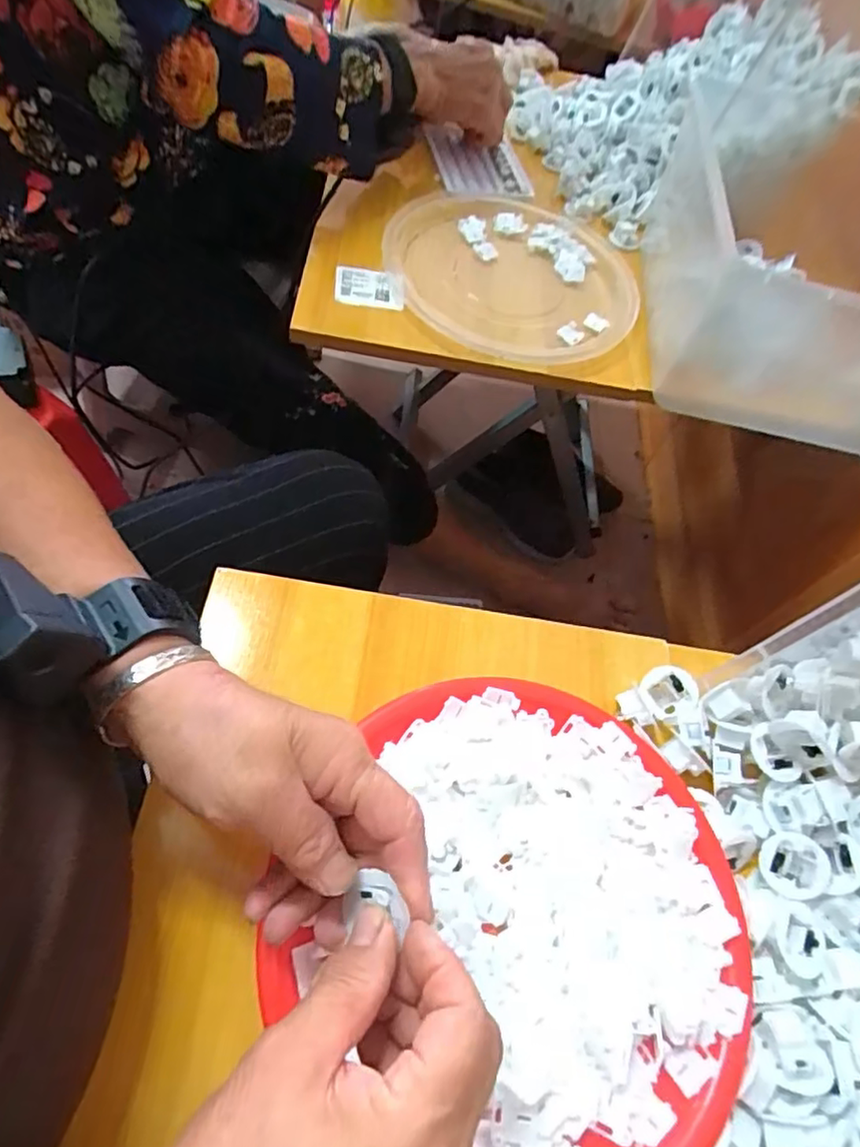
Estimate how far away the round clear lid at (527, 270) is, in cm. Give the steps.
Edges: (384, 232), (632, 328)
Physical size ≈ 24.3 cm
Size in pixels = √((632 − 384)² + (328 − 232)²) = 266 px
Focal length ≈ 620 px
Depth = focal length × physical size ÷ size in pixels = 620 × 24.3 ÷ 266 = 56.6 cm
